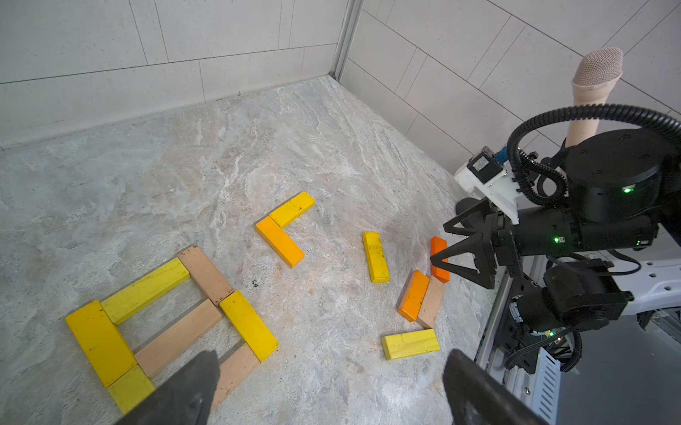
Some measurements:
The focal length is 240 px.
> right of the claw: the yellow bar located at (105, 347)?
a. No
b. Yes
a.
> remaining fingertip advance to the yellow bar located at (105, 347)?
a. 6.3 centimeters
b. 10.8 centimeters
b.
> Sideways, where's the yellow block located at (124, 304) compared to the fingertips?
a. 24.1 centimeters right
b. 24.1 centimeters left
b.
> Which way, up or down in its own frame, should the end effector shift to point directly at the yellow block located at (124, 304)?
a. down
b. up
a.
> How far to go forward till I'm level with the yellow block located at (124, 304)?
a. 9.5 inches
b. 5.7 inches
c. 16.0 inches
b.
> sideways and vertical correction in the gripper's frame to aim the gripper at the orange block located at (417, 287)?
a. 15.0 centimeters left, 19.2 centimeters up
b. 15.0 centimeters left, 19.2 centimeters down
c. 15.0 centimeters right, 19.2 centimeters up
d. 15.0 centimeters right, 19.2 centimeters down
d.
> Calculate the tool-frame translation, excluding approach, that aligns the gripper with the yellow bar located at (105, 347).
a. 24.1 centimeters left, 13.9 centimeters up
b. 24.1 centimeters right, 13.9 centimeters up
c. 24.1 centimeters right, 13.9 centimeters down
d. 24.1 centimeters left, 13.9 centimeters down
d.
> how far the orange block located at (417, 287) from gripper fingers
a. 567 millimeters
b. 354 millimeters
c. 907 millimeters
b.
